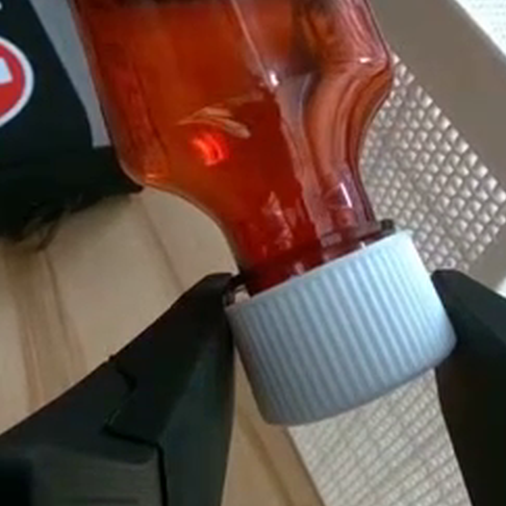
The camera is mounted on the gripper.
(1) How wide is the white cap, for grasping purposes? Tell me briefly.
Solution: Maybe 18 mm.
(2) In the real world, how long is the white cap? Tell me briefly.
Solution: Around 27 mm, longest side.
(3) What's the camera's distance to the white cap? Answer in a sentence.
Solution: It's about 86 mm away.
